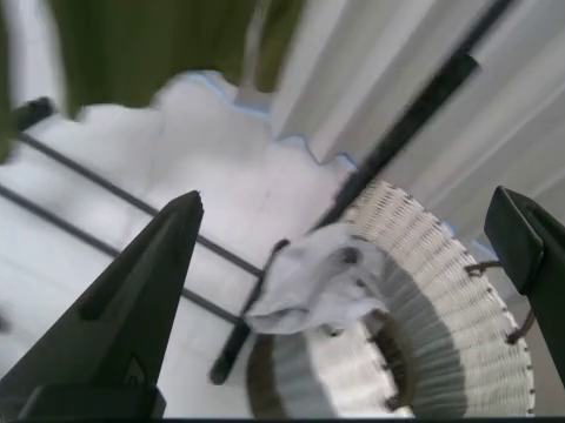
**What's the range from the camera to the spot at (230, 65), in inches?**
roughly 25.6 inches

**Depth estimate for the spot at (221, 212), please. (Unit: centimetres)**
roughly 104.9 centimetres

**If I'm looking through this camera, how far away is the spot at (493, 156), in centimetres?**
roughly 110.1 centimetres

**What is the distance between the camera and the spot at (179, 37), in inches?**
roughly 21.5 inches

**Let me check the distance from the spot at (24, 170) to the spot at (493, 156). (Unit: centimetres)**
roughly 123.3 centimetres

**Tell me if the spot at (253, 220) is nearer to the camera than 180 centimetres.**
yes

